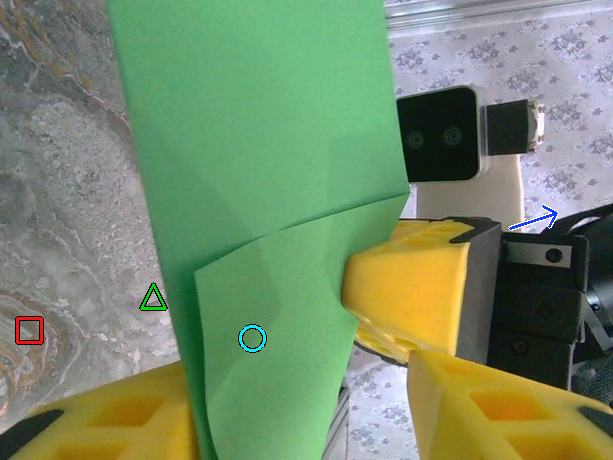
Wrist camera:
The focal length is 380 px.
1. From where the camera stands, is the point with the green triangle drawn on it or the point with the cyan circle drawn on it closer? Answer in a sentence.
Between the point with the cyan circle drawn on it and the point with the green triangle drawn on it, the nearer to the camera turns out to be the point with the cyan circle drawn on it.
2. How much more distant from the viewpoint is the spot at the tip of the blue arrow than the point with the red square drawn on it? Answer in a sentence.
The spot at the tip of the blue arrow is more remote from the camera than the point with the red square drawn on it by 43.9cm.
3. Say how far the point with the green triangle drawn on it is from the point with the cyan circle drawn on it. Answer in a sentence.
The point with the green triangle drawn on it and the point with the cyan circle drawn on it sit about 19.1cm from each other.
